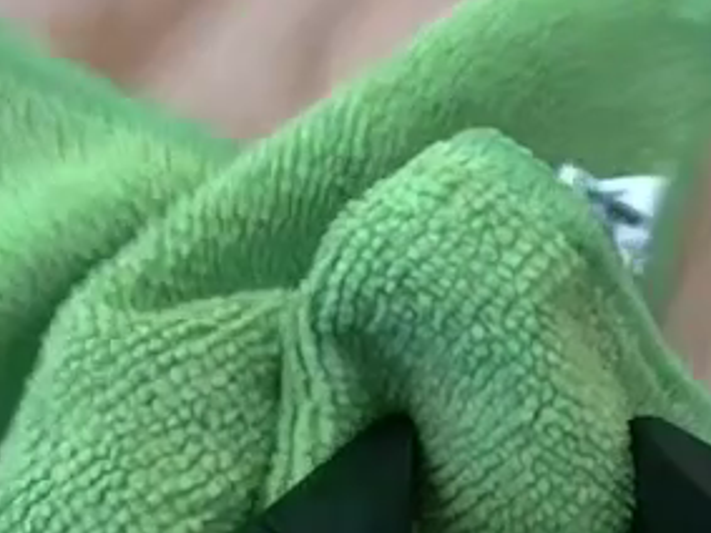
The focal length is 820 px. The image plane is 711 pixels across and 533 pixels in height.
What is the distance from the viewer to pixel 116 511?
93 millimetres

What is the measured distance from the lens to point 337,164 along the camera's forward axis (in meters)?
0.110

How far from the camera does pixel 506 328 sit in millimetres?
97

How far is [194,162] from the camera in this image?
0.117m

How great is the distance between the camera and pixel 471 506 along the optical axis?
9.9 cm

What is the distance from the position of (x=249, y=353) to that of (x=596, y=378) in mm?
43

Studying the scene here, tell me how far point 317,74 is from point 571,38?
0.126ft

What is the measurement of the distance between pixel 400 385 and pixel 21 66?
0.068 meters

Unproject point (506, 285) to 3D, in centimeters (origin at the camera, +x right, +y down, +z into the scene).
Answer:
(1.9, 0.2, 9.8)

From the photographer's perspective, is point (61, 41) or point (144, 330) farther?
point (61, 41)

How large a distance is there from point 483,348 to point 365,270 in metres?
0.017

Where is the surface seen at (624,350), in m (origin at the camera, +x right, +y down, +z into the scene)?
(0.037, 0.011, 0.107)

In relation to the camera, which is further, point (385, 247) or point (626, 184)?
point (626, 184)

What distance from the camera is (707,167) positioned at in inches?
5.23

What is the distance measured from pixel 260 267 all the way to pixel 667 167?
0.224 feet

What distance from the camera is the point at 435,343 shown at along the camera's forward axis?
9.8 cm

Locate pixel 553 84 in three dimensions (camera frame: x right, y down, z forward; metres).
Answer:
(0.030, -0.027, 0.120)

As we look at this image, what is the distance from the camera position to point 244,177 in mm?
109

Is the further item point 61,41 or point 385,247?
point 61,41

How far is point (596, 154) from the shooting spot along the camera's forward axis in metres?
0.125

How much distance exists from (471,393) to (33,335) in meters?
0.058
